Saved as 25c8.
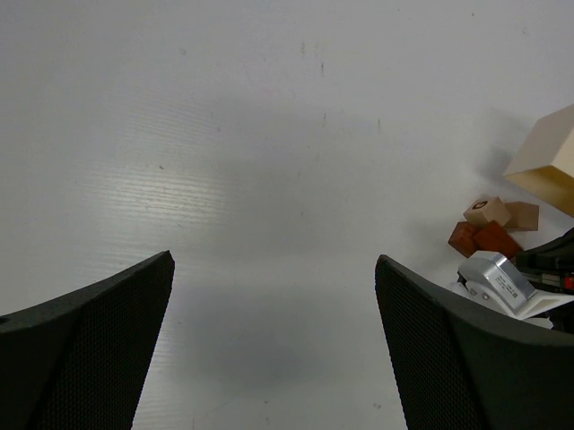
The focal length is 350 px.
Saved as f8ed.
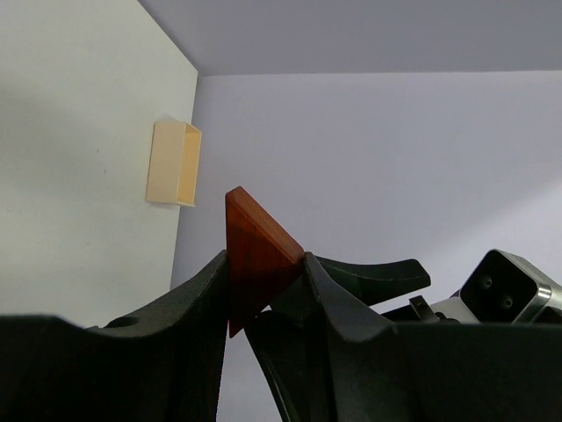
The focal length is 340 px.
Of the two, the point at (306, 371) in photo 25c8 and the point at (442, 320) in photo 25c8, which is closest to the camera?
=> The point at (442, 320) in photo 25c8.
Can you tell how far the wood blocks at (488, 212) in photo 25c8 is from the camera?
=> Around 38.1 centimetres.
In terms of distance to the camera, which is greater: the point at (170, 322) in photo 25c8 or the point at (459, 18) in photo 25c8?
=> The point at (459, 18) in photo 25c8.
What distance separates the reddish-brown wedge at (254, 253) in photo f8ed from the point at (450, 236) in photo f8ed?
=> Around 72.1 centimetres.
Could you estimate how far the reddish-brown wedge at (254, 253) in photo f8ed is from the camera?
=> Around 13.3 centimetres.
